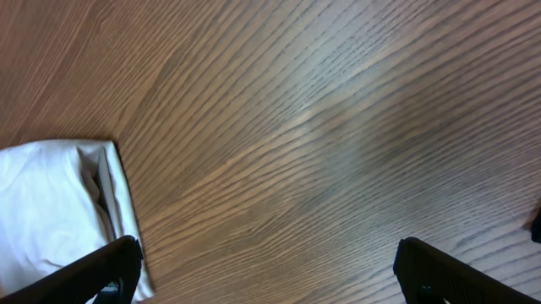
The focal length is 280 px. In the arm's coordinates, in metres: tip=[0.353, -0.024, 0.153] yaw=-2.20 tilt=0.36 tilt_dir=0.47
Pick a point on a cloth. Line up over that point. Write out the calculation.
Cloth: at (62, 218)
Spot straight below the gripper: (327, 144)
Error right in the image ≈ -0.316 m
Error up in the image ≈ -0.114 m
Image right, in the arm's axes = (cos(yaw), sin(yaw)) = (cos(-2.20), sin(-2.20)) = (-0.589, -0.808)
Image up, in the arm's axes = (-sin(yaw), cos(yaw)) = (0.808, -0.589)
Move = error right × image right + error up × image up = -0.316 × (-0.589, -0.808) + (-0.114) × (0.808, -0.589) = (0.094, 0.322) m
Goal = tip + move = (0.353, -0.024) + (0.094, 0.322) = (0.447, 0.298) m
Length of the move = √(0.094² + 0.322²) = 0.335 m
Already lined up (within 0.02 m)? 0.335 ≥ 0.02, so no
